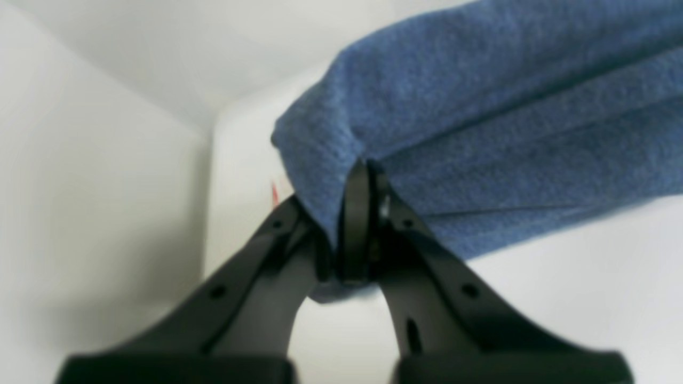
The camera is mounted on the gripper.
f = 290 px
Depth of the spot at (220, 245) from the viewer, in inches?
~20.1 in

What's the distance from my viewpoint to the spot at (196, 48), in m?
~0.502 m

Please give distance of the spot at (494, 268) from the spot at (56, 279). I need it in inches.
~23.2 in

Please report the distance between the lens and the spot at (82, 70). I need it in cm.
~47.0 cm

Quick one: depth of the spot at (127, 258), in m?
~0.494 m

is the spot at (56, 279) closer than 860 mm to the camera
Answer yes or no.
Yes

